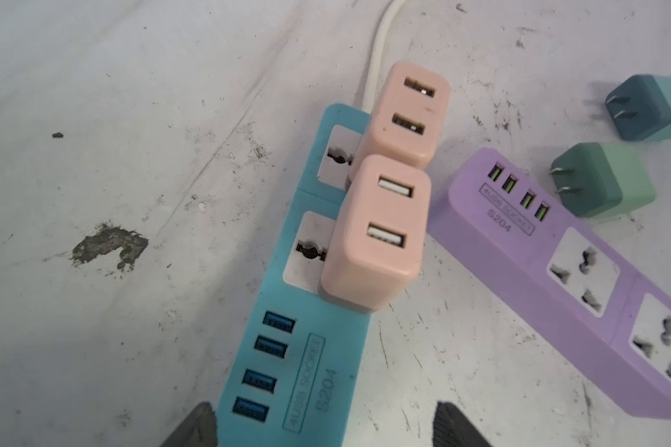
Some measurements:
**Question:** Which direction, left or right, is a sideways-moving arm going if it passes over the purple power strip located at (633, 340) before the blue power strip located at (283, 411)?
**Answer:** left

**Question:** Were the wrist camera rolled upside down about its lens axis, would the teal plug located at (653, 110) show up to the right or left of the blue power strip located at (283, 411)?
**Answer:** left

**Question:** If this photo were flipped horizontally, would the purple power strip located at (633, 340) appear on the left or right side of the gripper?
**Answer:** left

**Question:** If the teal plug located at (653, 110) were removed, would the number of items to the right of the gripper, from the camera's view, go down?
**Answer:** yes

